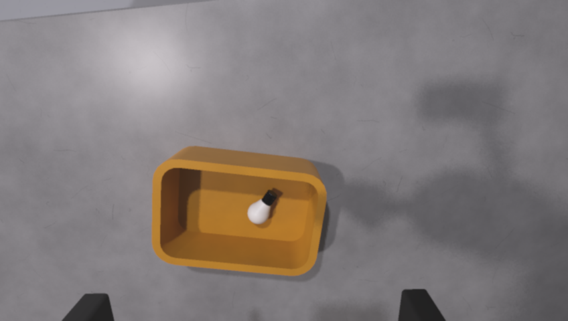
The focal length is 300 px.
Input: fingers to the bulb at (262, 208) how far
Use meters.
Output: roughly 0.187m
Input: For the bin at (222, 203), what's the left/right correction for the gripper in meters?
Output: 0.053m to the left
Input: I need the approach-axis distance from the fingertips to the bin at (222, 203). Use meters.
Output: roughly 0.198m
